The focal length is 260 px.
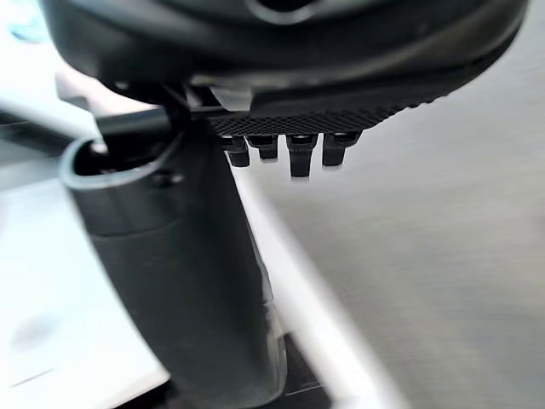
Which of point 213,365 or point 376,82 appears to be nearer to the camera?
point 376,82

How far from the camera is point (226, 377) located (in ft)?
0.266

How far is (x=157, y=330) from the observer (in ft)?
0.200

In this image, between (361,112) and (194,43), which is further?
(361,112)

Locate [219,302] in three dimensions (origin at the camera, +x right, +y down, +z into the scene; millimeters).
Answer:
(-14, 23, 63)

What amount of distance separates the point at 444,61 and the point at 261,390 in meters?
0.105

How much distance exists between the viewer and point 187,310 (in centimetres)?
6.3

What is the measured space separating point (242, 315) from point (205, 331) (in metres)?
0.011

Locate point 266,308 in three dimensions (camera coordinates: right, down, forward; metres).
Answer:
(-0.003, 0.028, 0.072)

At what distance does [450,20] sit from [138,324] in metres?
0.082

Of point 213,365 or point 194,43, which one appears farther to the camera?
point 213,365

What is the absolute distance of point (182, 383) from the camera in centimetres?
7.2

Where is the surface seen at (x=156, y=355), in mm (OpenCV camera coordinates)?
(-30, 37, 64)

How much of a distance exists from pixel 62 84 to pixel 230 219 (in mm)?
105

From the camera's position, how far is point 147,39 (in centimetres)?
4.4

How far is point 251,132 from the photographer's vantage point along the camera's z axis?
0.084m

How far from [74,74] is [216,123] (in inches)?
2.67

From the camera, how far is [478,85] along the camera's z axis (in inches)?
21.39

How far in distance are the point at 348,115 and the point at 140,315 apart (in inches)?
2.92

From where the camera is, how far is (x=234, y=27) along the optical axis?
4.3 cm

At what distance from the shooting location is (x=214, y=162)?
64mm
